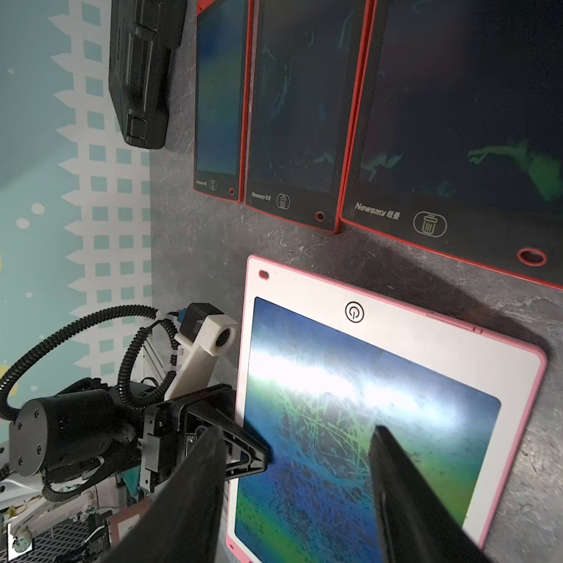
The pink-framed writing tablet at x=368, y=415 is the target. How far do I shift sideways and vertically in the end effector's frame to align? Right 4.3 centimetres, down 7.7 centimetres
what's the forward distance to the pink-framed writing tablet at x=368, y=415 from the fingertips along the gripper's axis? 8.0 centimetres
